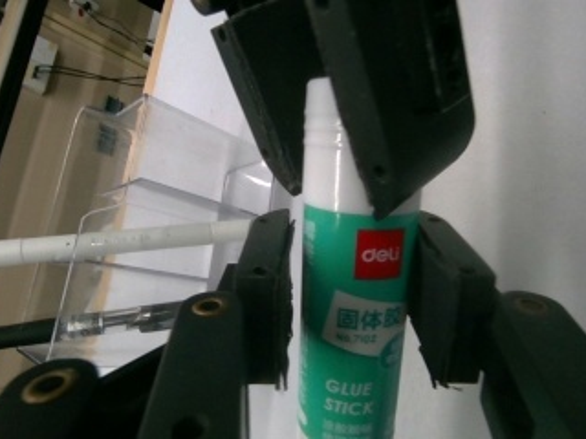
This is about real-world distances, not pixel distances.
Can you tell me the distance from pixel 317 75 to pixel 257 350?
0.062m

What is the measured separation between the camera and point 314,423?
0.270 ft

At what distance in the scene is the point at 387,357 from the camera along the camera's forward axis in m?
0.077

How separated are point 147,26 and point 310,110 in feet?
6.253

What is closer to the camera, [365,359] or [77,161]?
[365,359]

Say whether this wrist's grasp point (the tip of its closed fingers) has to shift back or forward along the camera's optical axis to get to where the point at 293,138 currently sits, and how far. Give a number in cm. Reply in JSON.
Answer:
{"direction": "back", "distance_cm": 2.0}

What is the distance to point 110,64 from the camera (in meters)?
1.549

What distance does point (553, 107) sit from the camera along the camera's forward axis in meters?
0.138

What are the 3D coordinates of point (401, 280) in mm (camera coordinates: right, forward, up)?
(20, 74, -11)

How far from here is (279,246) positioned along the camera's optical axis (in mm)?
83

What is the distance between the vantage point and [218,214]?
0.719 feet

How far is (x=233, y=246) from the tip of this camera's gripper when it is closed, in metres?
0.145

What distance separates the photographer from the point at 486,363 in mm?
64

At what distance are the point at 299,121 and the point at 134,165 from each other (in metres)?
0.123

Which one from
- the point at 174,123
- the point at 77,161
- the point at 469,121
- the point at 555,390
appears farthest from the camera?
the point at 77,161

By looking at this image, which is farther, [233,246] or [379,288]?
[233,246]

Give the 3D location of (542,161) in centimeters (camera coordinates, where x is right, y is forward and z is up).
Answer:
(8.8, 13.6, 2.0)

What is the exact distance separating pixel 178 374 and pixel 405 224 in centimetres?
4.4

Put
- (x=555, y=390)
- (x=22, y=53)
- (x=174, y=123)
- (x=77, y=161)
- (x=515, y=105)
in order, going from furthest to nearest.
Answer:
1. (x=22, y=53)
2. (x=77, y=161)
3. (x=174, y=123)
4. (x=515, y=105)
5. (x=555, y=390)

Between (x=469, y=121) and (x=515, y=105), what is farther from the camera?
(x=515, y=105)

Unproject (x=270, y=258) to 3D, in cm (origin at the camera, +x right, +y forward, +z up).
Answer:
(-0.4, 7.7, -0.8)

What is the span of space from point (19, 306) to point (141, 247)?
1338 millimetres

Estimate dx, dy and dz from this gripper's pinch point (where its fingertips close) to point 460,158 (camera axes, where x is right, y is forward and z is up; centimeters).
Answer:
(5.5, 4.7, 3.3)

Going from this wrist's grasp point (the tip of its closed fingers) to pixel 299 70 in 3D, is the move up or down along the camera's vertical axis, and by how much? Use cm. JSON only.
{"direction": "up", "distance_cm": 4.2}

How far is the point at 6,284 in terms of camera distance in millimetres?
1230

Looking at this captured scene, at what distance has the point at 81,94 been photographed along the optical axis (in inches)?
56.98

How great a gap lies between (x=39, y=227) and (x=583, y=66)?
149.9 cm
